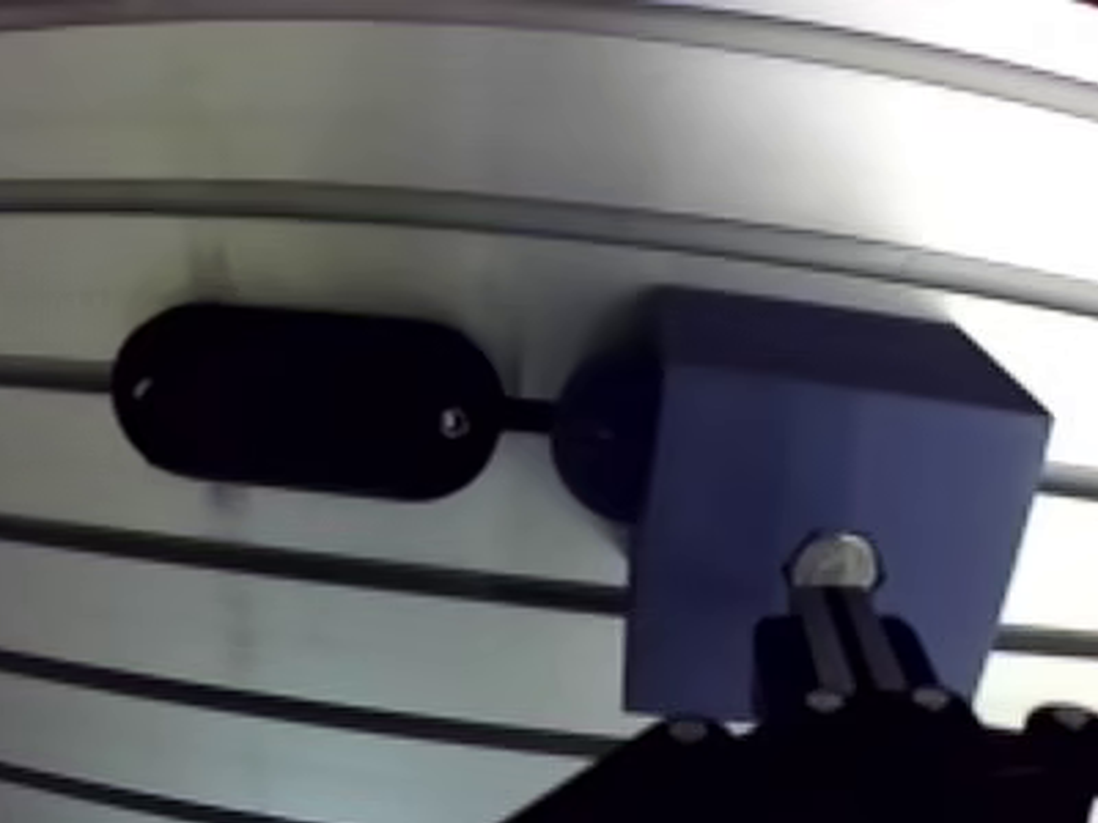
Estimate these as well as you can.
The physical width of the black oval holder seen at [295, 401] comes out to 44mm.
The depth of the black oval holder seen at [295, 401] is 247mm.
Straight-line distance, the black oval holder seen at [295, 401] to the blue block seen at [816, 440]: 131mm.
